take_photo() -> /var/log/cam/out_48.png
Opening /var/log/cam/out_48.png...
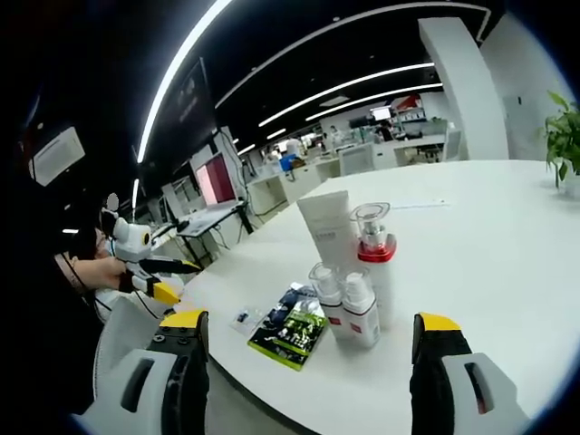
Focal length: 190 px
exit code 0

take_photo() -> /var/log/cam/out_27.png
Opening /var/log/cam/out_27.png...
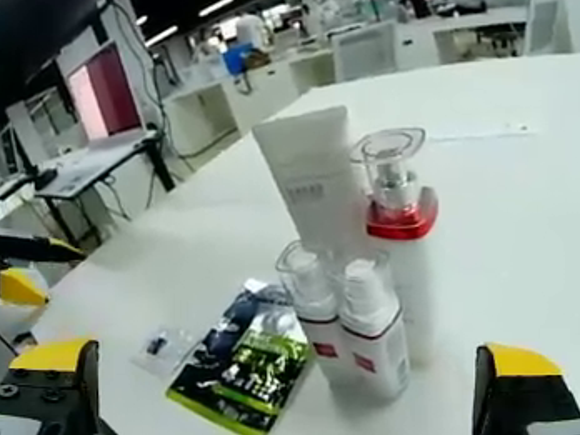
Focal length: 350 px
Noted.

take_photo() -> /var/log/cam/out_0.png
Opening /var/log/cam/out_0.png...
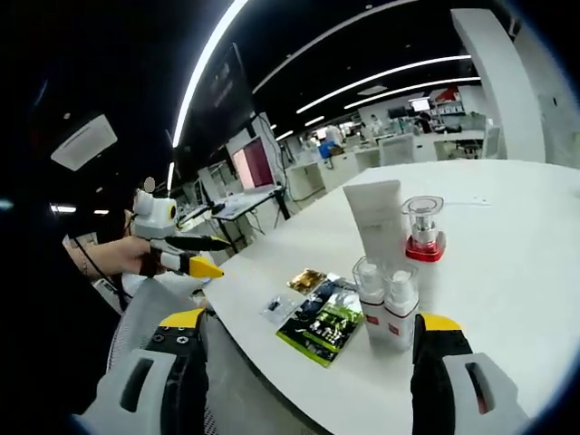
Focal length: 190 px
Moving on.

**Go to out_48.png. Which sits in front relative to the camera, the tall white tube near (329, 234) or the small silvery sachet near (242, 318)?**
The tall white tube

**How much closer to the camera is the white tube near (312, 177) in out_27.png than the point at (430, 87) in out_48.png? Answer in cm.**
321.0 cm

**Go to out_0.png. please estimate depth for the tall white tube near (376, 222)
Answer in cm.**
18.3 cm

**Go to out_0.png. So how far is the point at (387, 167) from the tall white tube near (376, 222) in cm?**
105.8 cm

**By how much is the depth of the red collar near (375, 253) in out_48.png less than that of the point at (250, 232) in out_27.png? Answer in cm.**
31.5 cm

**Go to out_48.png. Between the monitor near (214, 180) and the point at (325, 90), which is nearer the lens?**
The monitor near (214, 180)

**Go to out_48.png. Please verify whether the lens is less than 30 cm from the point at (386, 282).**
Yep

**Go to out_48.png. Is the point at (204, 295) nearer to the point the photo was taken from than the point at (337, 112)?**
Yep

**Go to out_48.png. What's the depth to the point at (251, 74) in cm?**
266.7 cm

